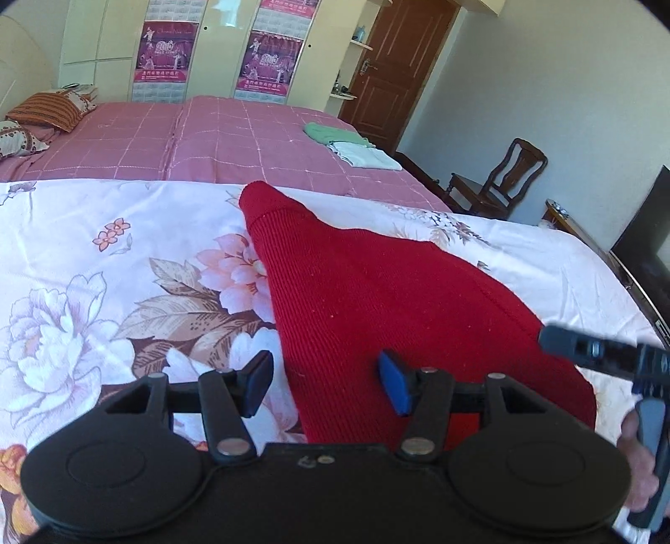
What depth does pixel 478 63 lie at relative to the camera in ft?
6.819

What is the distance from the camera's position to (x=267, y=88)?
180.0 centimetres

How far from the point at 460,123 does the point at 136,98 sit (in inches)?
104.45

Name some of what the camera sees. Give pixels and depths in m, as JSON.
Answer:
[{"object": "floral bedspread", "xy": [104, 293], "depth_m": 0.154}]

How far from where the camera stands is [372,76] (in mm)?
2372

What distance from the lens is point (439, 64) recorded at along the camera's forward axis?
2.422 m

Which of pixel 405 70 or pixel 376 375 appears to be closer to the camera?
pixel 376 375

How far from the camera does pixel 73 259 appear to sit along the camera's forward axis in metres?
0.152

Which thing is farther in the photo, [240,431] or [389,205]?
[389,205]

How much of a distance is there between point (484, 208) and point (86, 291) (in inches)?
93.55

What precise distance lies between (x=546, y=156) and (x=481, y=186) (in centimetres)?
64.5

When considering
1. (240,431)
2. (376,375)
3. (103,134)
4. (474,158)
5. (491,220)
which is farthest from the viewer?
(474,158)

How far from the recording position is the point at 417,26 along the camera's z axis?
6.800ft

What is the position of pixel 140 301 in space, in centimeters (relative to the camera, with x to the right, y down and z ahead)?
(-11.2, 1.0, 16.2)

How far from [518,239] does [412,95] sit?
2.963 meters

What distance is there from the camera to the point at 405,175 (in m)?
1.162

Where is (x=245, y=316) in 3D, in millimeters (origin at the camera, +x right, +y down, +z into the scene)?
(-50, 19, 183)

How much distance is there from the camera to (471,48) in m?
2.090
